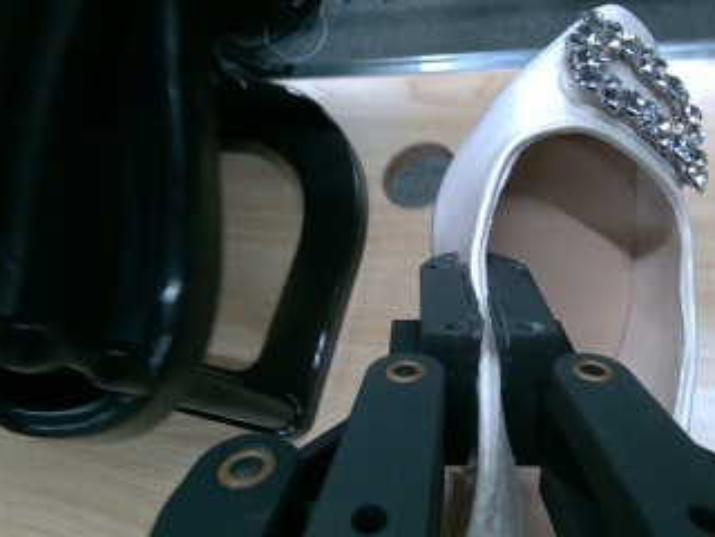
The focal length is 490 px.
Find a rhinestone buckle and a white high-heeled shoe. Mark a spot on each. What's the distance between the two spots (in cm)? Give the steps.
Rhinestone buckle: at (599, 45), depth: about 12.6 cm
White high-heeled shoe: at (577, 159), depth: about 15.9 cm
Offset in the image plane: about 2.3 cm
Depth offset = 15.9 - 12.6 = 3.3 cm
Total distance = sqrt(offset in the image plane^2 + depth offset^2) = sqrt(2.3^2 + 3.3^2) = 4.0 cm
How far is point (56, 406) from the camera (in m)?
0.177
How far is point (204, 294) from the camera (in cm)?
17.0
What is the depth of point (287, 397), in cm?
25.3
